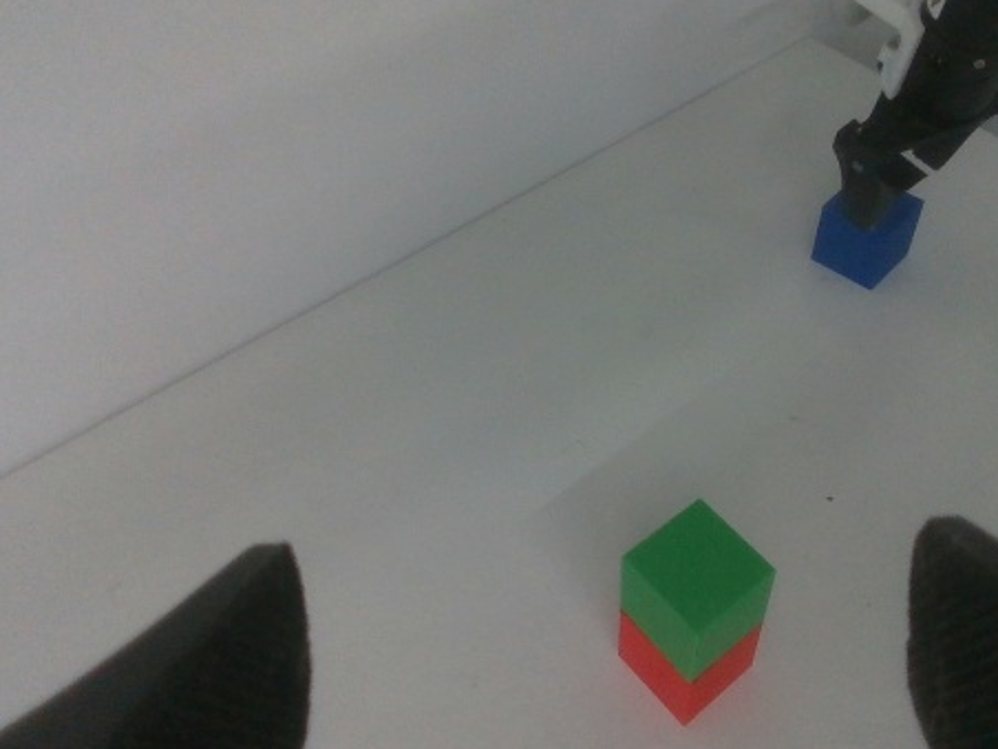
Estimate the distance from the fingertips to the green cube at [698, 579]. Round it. The distance separating the green cube at [698, 579] from the fingertips is 33 centimeters.
